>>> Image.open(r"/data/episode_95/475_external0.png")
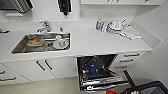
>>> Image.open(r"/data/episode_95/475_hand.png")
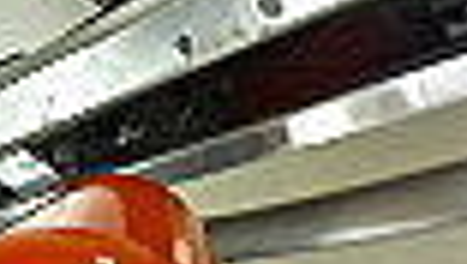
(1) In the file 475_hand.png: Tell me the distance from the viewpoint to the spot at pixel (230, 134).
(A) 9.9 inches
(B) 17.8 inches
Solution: (A) 9.9 inches
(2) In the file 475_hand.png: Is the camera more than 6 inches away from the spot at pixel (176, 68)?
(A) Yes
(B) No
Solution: (A) Yes
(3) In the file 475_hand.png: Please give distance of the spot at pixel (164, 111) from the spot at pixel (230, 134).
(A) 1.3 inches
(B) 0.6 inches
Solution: (A) 1.3 inches
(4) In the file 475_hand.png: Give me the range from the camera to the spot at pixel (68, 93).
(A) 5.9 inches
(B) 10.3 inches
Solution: (B) 10.3 inches
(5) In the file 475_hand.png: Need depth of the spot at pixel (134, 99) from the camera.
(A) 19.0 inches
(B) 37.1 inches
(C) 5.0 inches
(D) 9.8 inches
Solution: (D) 9.8 inches
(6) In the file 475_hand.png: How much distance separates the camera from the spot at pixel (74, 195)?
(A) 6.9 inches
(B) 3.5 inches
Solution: (A) 6.9 inches
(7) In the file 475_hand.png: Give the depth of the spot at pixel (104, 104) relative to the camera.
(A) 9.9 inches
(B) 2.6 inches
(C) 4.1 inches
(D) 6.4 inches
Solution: (A) 9.9 inches
